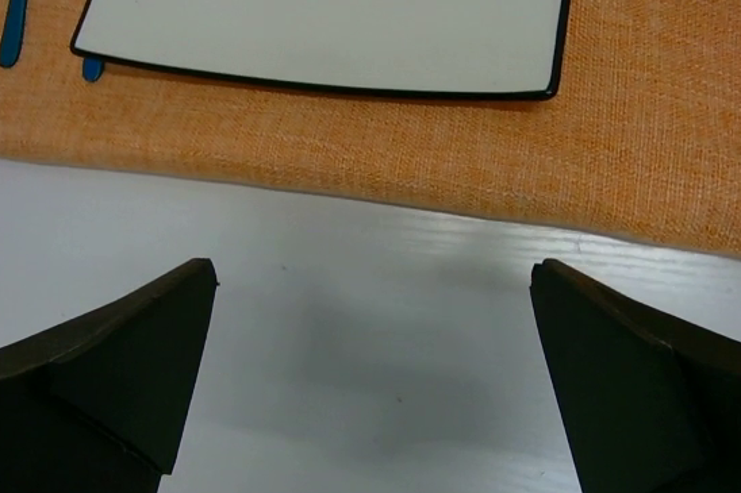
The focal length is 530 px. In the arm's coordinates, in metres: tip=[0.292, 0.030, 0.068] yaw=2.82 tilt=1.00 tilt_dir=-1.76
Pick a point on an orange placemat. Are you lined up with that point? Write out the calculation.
Orange placemat: at (667, 141)
Spot straight below the gripper: (414, 269)
Offset right in the picture ~ 0.102 m
Offset up in the picture ~ 0.049 m
Picture right, in the arm's axes = (cos(yaw), sin(yaw)) = (cos(2.82), sin(2.82)) = (-0.949, 0.316)
Picture up, in the arm's axes = (-sin(yaw), cos(yaw)) = (-0.316, -0.949)
Move = offset right * picture right + offset up * picture up = 0.102 * (-0.949, 0.316) + 0.049 * (-0.316, -0.949) = (-0.112, -0.014) m
Target = tip + move = (0.292, 0.030) + (-0.112, -0.014) = (0.180, 0.016) m
Length of the move = sqrt((-0.112)**2 + (-0.014)**2) = 0.113 m
Lined up (within 0.02 m)? 0.113 >= 0.02, so no
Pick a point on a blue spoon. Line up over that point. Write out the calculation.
Blue spoon: at (93, 66)
Spot straight below the gripper: (414, 269)
Offset right in the picture ~ -0.158 m
Offset up in the picture ~ 0.101 m
Picture right, in the arm's axes = (cos(yaw), sin(yaw)) = (cos(2.82), sin(2.82)) = (-0.949, 0.316)
Picture up, in the arm's axes = (-sin(yaw), cos(yaw)) = (-0.316, -0.949)
Move = offset right * picture right + offset up * picture up = -0.158 * (-0.949, 0.316) + 0.101 * (-0.316, -0.949) = (0.118, -0.146) m
Target = tip + move = (0.292, 0.030) + (0.118, -0.146) = (0.410, -0.116) m
Length of the move = sqrt(0.118**2 + (-0.146)**2) = 0.188 m
Lined up before the move (within 0.02 m)? 0.188 >= 0.02, so no
